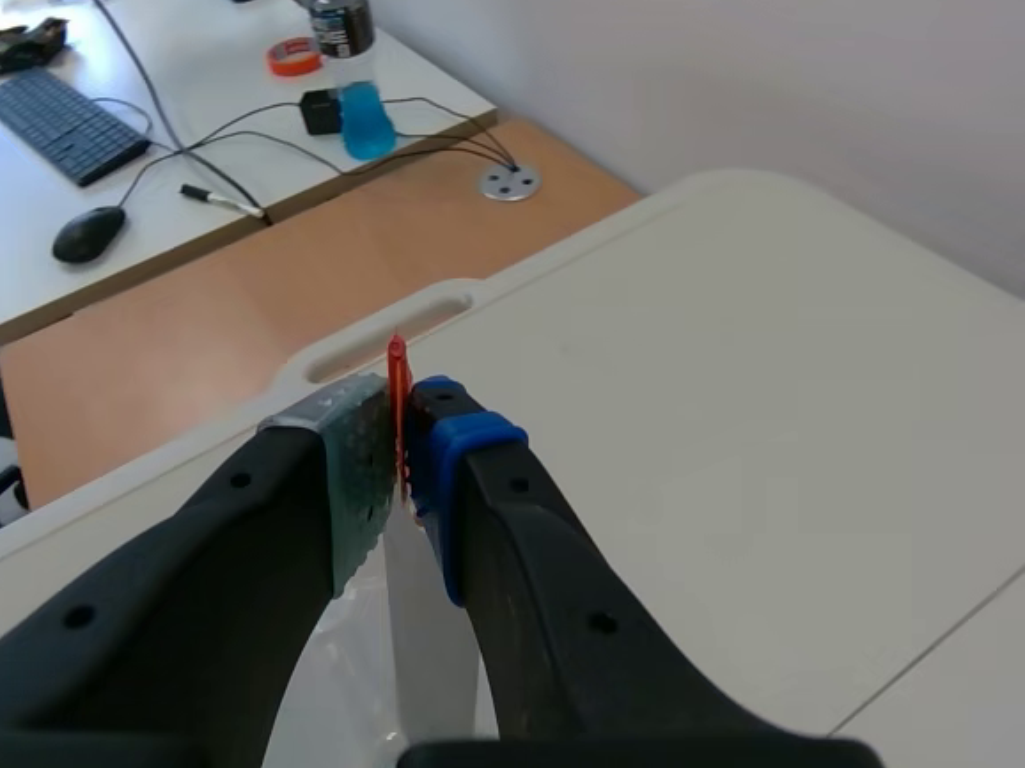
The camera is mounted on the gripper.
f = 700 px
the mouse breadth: 54 mm.
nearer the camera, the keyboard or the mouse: The mouse.
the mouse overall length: 93 mm.
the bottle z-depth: 749 mm.
